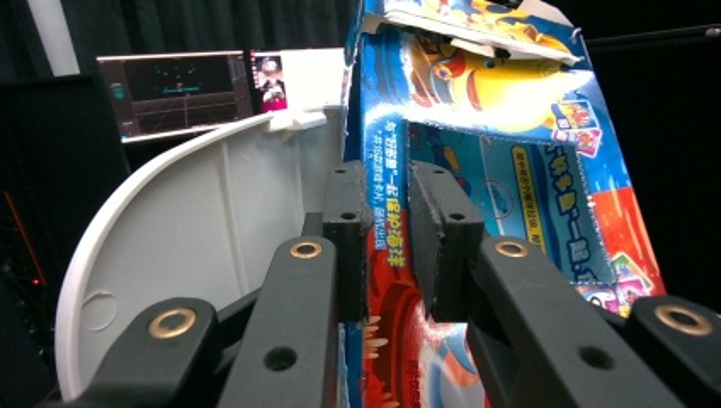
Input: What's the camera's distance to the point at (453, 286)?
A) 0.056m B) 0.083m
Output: B
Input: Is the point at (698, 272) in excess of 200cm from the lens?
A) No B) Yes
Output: A
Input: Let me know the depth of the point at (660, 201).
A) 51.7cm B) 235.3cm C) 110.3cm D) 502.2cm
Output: C
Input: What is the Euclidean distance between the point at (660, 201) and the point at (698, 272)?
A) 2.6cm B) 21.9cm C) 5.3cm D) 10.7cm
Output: B
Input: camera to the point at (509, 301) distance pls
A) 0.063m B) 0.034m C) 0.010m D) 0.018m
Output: A
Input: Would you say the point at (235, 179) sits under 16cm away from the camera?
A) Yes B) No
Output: A
